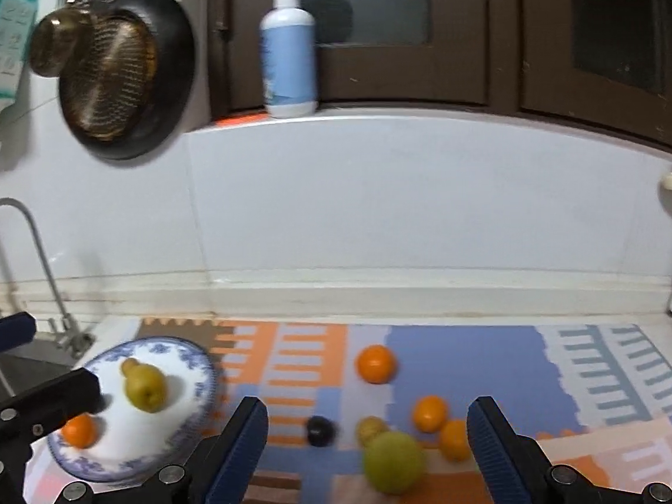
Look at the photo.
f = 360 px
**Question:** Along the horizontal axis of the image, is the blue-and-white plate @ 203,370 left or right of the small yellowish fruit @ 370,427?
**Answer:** left

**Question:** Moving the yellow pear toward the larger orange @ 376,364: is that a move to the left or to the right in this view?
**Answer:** right

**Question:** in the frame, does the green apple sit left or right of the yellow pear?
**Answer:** right

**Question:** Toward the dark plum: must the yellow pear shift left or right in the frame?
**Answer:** right

